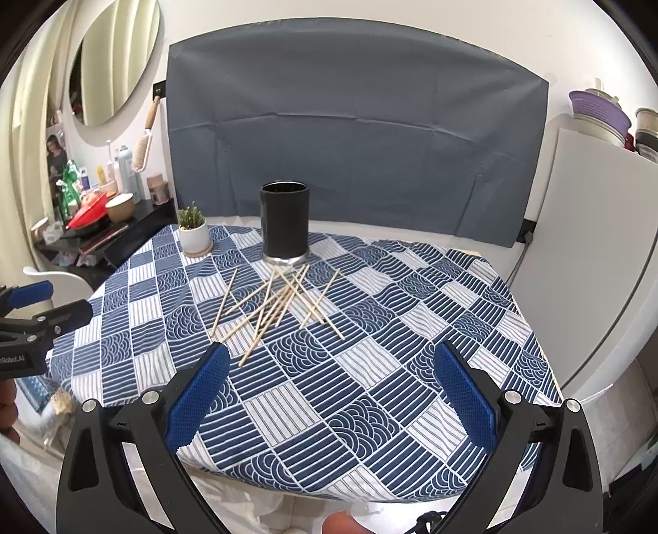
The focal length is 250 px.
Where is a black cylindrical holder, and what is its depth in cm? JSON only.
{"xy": [284, 201], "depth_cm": 48.3}
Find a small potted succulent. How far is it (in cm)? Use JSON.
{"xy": [193, 229], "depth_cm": 54.2}
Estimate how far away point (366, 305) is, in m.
0.464
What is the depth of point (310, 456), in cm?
23.7
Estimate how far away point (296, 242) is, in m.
0.546
